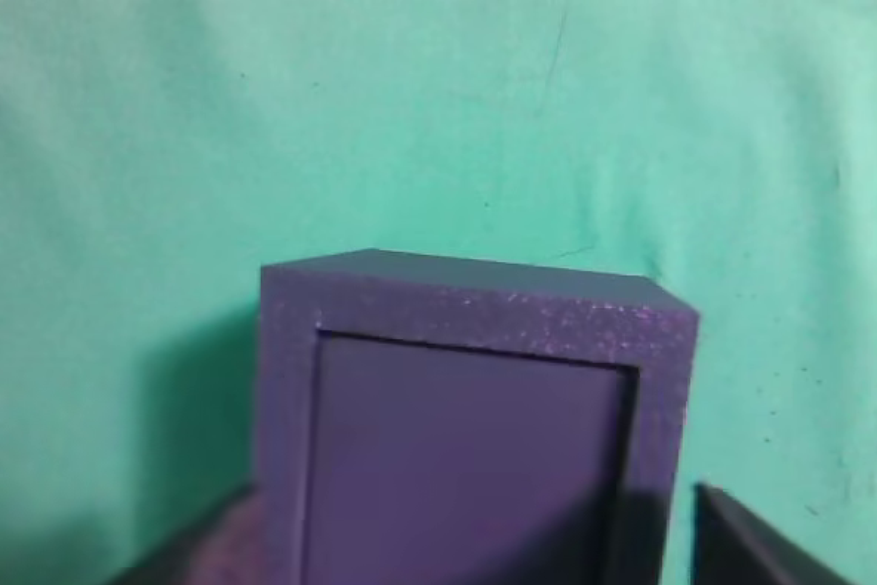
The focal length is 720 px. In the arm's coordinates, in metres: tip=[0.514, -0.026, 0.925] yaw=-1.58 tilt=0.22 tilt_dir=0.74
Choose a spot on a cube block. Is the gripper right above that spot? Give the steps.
Cube block: at (461, 479)
Where the gripper would land: (485, 427)
Offset right in the picture ≈ -0.004 m
Offset up in the picture ≈ -0.011 m
Picture right, in the arm's axes = (cos(yaw), sin(yaw)) = (cos(-1.58), sin(-1.58)) = (-0.009, -1.000)
Picture up, in the arm's axes = (-sin(yaw), cos(yaw)) = (1.000, -0.009)
Move = offset right * picture right + offset up * picture up = -0.004 * (-0.009, -1.000) + (-0.011) * (1.000, -0.009) = (-0.011, 0.004) m
Goal = tip + move = (0.514, -0.026) + (-0.011, 0.004) = (0.503, -0.022) m
Distance to move = sqrt((-0.011)^2 + 0.004^2) = 0.012 m
Lined up (within 0.02 m)? 0.012 < 0.02, so yes
